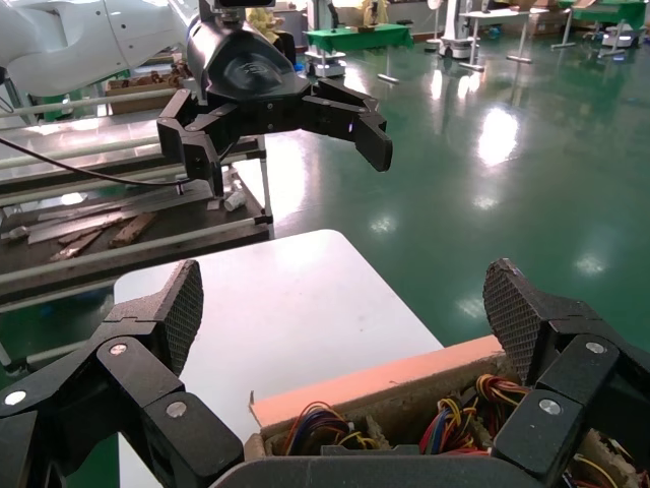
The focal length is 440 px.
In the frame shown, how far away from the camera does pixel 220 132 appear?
310 mm

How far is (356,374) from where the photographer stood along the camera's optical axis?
0.477m

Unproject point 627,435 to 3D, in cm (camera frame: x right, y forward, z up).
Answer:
(6.7, 9.9, -4.3)

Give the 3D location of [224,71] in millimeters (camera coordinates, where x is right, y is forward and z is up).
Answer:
(-75, 332, 130)

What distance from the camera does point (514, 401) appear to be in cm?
41.1

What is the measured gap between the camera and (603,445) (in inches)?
15.56

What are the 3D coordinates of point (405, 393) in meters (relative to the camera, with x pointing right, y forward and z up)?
(0.080, 0.443, -0.150)

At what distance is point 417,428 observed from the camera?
0.445m

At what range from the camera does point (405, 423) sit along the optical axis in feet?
1.452

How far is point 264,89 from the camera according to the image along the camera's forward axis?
329mm

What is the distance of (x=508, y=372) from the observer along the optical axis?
0.469 m

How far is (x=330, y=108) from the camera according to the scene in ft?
1.072
